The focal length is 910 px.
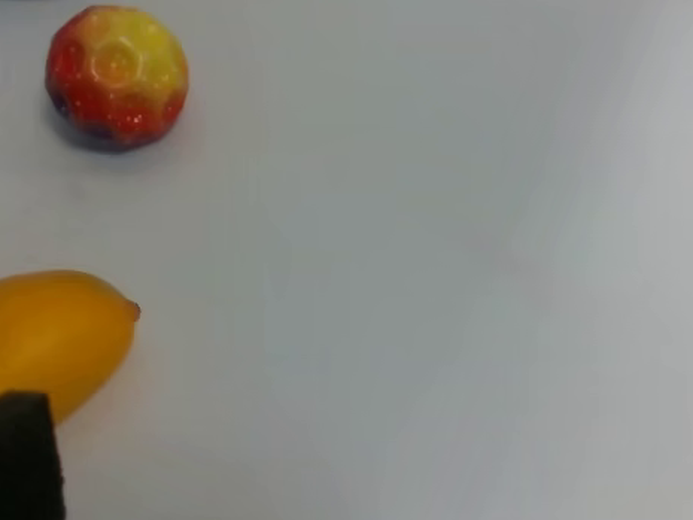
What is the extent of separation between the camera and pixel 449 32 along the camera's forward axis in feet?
1.794

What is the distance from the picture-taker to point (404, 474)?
0.388m

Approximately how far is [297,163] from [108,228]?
0.337ft

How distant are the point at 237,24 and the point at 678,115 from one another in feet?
0.875

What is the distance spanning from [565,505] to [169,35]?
307 millimetres

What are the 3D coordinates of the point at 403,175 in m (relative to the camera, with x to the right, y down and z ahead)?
(0.030, -0.045, 0.483)

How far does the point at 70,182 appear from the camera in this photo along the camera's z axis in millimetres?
488

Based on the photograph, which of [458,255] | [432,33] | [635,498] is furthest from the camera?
[432,33]

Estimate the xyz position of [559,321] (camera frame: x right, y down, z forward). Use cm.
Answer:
(10.1, 2.9, 42.8)

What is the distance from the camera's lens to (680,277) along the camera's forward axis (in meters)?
0.439

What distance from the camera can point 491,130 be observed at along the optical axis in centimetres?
49.9

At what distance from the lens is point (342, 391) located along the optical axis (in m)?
0.412

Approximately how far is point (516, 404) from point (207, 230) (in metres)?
0.178

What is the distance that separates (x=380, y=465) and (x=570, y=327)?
11.2 centimetres

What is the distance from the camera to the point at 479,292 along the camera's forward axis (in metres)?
0.439

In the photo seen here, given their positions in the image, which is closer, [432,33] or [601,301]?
[601,301]

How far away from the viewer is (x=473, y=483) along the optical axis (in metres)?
0.385

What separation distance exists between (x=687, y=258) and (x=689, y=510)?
0.423 feet

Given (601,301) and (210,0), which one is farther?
(210,0)

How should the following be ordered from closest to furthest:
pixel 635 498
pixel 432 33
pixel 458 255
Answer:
pixel 635 498 < pixel 458 255 < pixel 432 33

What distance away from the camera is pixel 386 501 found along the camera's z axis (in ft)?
1.253

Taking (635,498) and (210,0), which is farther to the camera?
(210,0)

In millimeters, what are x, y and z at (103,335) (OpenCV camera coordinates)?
(-102, 32, 393)
